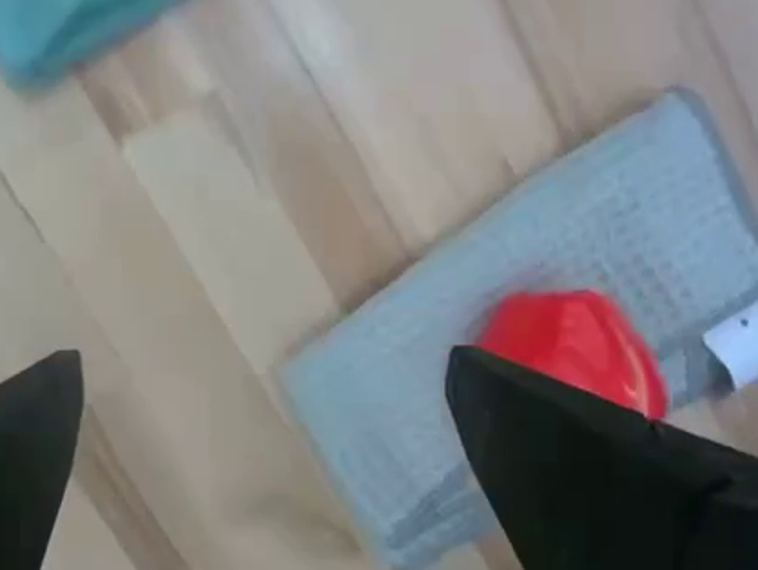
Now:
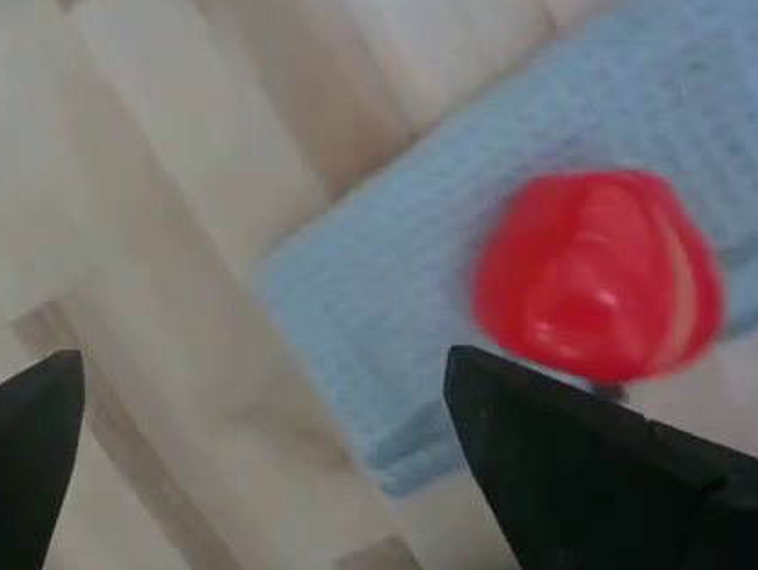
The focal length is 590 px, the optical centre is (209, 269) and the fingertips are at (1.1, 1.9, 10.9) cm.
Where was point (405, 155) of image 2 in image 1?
[408, 275]
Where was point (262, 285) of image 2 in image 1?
[289, 387]
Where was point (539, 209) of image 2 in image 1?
[517, 319]
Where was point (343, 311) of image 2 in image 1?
[361, 406]
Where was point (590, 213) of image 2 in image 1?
[558, 322]
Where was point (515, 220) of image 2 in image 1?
[499, 328]
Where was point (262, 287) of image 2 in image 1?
[289, 388]
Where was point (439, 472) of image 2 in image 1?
[445, 548]
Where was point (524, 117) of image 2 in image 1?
[500, 246]
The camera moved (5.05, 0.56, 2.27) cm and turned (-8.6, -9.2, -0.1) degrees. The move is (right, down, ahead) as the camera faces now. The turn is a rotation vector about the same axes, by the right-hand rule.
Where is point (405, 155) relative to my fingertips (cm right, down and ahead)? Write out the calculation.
Match in image 1: (408, 275)
Lens distortion: small
Without the rotation = (408, 275) rotated by (8.6, 9.2, 0.1) degrees = (524, 183)
Disparity in x = 524 - 405 = 119 px
Pixels from centre = 524 - 209 = 315 px
Depth = (focal length * move right - pixels from centre * move ahead) / disparity = (590 * 5.05 - 315 * 2.27) / 119 = (2979.5 - 715.05) / 119 = 2264.45 / 119 = 19.0 cm
Right of the camera = (x - centre x) * depth / focal length = (405 - 209) * 19.0 / 590 = 6.3 cm
Down from the camera = (y - centre y) * depth / focal length = (155 - 269) * 19.0 / 590 = -3.7 cm
From the fingertips = (right, down, depth) - fingertips = (6.3, -3.7, 19.0) - (1.1, 1.9, 10.9) = (5.2, -5.6, 8.1) cm
Between the fingers? no
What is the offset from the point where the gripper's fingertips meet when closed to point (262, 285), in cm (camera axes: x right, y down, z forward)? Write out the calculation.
Match in image 1: (289, 387)
Lens distortion: small
Without the rotation = (289, 387) rotated by (8.6, 9.2, 0.1) degrees = (386, 299)
Disparity in x = 386 - 262 = 124 px
Pixels from centre = 386 - 209 = 177 px
Depth = (focal length * move right - pixels from centre * move ahead) / disparity = (590 * 5.05 - 177 * 2.27) / 124 = (2979.5 - 401.79) / 124 = 2577.71 / 124 = 20.8 cm
Right of the camera = (x - centre x) * depth / focal length = (262 - 209) * 20.8 / 590 = 1.9 cm
Down from the camera = (y - centre y) * depth / focal length = (285 - 269) * 20.8 / 590 = 0.6 cm
From the fingertips = (right, down, depth) - fingertips = (1.9, 0.6, 20.8) - (1.1, 1.9, 10.9) = (0.8, -1.3, 9.9) cm
Between the fingers? no
